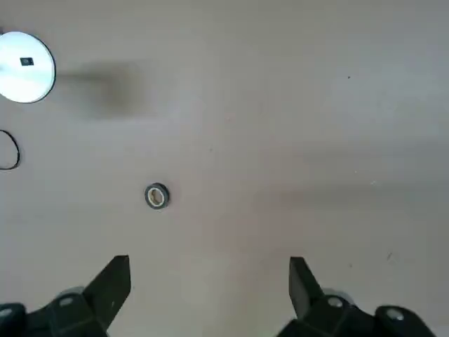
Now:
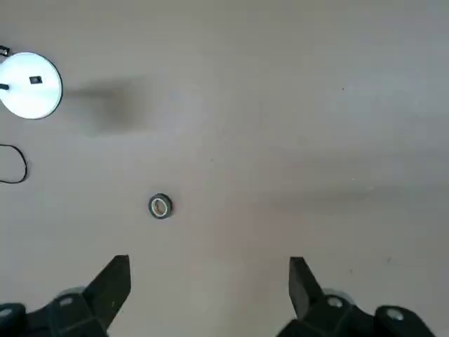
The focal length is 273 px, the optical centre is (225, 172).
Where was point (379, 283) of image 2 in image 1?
[379, 280]
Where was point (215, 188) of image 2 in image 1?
[214, 179]
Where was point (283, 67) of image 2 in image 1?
[287, 53]
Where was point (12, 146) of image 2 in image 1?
[4, 131]
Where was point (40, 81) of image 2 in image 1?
[31, 63]
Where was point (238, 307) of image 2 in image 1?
[235, 301]
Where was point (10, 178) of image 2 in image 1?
[3, 165]
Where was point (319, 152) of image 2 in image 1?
[322, 144]
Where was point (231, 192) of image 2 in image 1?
[230, 183]
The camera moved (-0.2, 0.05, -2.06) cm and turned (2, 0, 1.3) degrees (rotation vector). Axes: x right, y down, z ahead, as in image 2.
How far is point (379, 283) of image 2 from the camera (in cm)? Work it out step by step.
In image 1: (379, 280)
Lens distortion: small
With the camera's turn undone = (379, 280) rotated by (-2, 0, -1.3) degrees = (384, 288)
Shift in x = 384 - 379 = 5 px, too small to triangulate
Depth ~ 61.8 cm
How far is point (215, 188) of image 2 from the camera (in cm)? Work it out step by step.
In image 1: (214, 179)
Lens distortion: small
With the camera's turn undone = (214, 179) rotated by (-2, 0, -1.3) degrees = (214, 189)
Shift in x = 214 - 215 = -1 px, too small to triangulate
Depth ~ 60.4 cm
